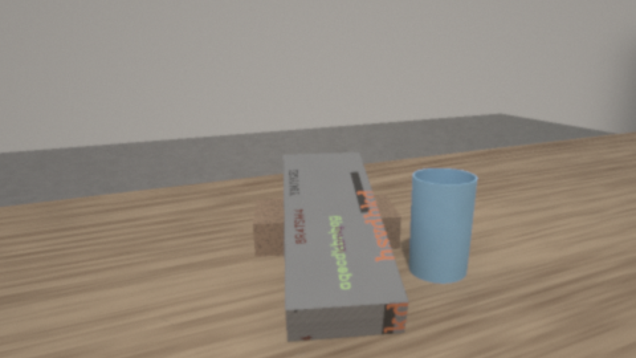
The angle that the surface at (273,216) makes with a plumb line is 89°.
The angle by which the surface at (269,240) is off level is 90°.
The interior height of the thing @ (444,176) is 60 millimetres.
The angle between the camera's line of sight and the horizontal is 16°.
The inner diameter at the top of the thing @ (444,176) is 36 millimetres.
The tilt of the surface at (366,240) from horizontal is 14°.
